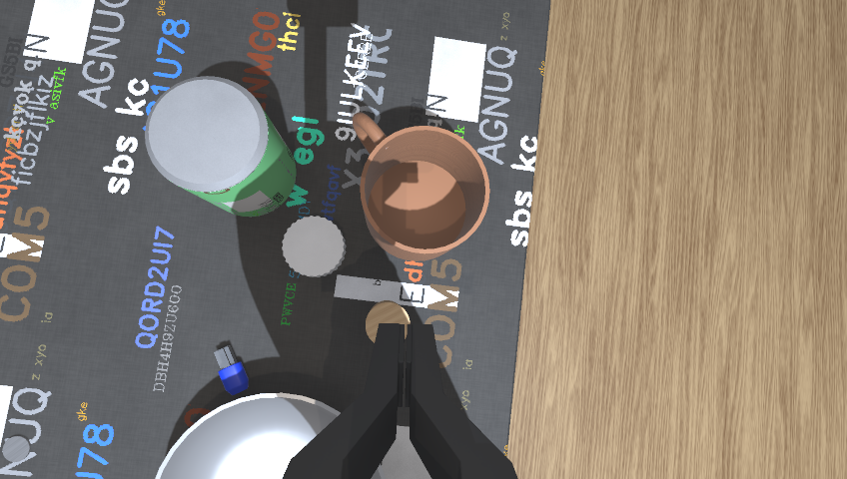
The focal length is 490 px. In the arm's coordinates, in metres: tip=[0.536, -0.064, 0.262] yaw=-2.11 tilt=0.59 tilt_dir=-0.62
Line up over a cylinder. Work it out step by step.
Cylinder: pixel (385, 315)
Spot straight below the gripper: (393, 317)
Gap right in the picture ≈ -0.006 m
Gap up in the picture ≈ 0.001 m
Picture right, in the arm's axes = (cos(yaw), sin(yaw)) = (cos(-2.11), sin(-2.11)) = (-0.513, -0.858)
Picture up, in the arm's axes = (-sin(yaw), cos(yaw)) = (0.858, -0.513)
Move = gap right × picture right + gap up × picture up = -0.006 × (-0.513, -0.858) + 0.001 × (0.858, -0.513) = (0.004, 0.005) m
Goal = tip + move = (0.536, -0.064) + (0.004, 0.005) = (0.540, -0.059) m
Distance to move = √(0.004² + 0.005²) = 0.006 m
Lined up to begin with (within 0.02 m)? 0.006 < 0.02, so yes
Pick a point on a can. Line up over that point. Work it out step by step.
Can: pixel (220, 146)
Spot straight below the gripper: (393, 317)
Gap right in the picture ≈ -0.110 m
Gap up in the picture ≈ 0.103 m
Picture right, in the arm's axes = (cos(yaw), sin(yaw)) = (cos(-2.11), sin(-2.11)) = (-0.513, -0.858)
Picture up, in the arm's axes = (-sin(yaw), cos(yaw)) = (0.858, -0.513)
Move = gap right × picture right + gap up × picture up = -0.110 × (-0.513, -0.858) + 0.103 × (0.858, -0.513) = (0.145, 0.042) m
Goal = tip + move = (0.536, -0.064) + (0.145, 0.042) = (0.681, -0.022) m
Distance to move = √(0.145² + 0.042²) = 0.151 m
Lined up to begin with (within 0.02 m)? 0.151 ≥ 0.02, so no
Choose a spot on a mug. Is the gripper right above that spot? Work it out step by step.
Mug: pixel (421, 189)
Spot straight below the gripper: (393, 317)
Gap right in the picture ≈ 0.022 m
Gap up in the picture ≈ 0.104 m
Picture right, in the arm's axes = (cos(yaw), sin(yaw)) = (cos(-2.11), sin(-2.11)) = (-0.513, -0.858)
Picture up, in the arm's axes = (-sin(yaw), cos(yaw)) = (0.858, -0.513)
Move = gap right × picture right + gap up × picture up = 0.022 × (-0.513, -0.858) + 0.104 × (0.858, -0.513) = (0.078, -0.072) m
Goal = tip + move = (0.536, -0.064) + (0.078, -0.072) = (0.614, -0.136) m
Distance to move = √(0.078² + (-0.072)²) = 0.106 m
Lined up (within 0.02 m)? 0.106 ≥ 0.02, so no
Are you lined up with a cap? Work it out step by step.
Cap: pixel (314, 246)
Spot straight below the gripper: (393, 317)
Gap right in the picture ≈ -0.063 m
Gap up in the picture ≈ 0.051 m
Picture right, in the arm's axes = (cos(yaw), sin(yaw)) = (cos(-2.11), sin(-2.11)) = (-0.513, -0.858)
Picture up, in the arm's axes = (-sin(yaw), cos(yaw)) = (0.858, -0.513)
Move = gap right × picture right + gap up × picture up = -0.063 × (-0.513, -0.858) + 0.051 × (0.858, -0.513) = (0.076, 0.028) m
Goal = tip + move = (0.536, -0.064) + (0.076, 0.028) = (0.612, -0.036) m
Distance to move = √(0.076² + 0.028²) = 0.081 m
Lined up (within 0.02 m)? 0.081 ≥ 0.02, so no
